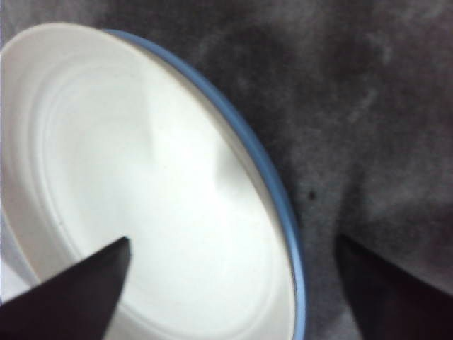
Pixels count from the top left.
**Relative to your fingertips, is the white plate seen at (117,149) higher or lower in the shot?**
The white plate seen at (117,149) is higher in the shot.

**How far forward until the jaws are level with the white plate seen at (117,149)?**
69mm along the approach axis.

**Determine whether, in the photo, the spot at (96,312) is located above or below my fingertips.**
The spot at (96,312) appears below the fingertips in the photo.

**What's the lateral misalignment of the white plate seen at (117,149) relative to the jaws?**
My estimate is 66mm to the left.

